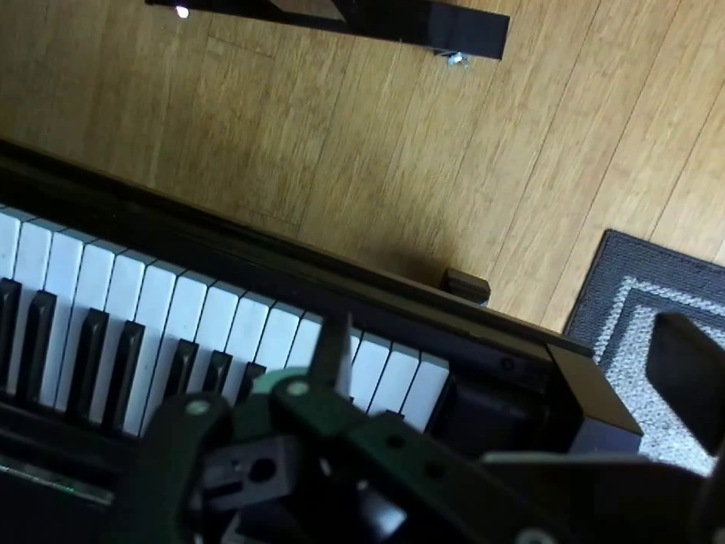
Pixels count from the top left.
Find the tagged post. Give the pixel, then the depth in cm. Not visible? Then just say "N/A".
N/A
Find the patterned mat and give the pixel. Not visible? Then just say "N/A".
column 630, row 303
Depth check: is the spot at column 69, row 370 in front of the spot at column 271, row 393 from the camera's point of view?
no
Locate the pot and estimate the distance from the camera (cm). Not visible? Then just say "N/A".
N/A
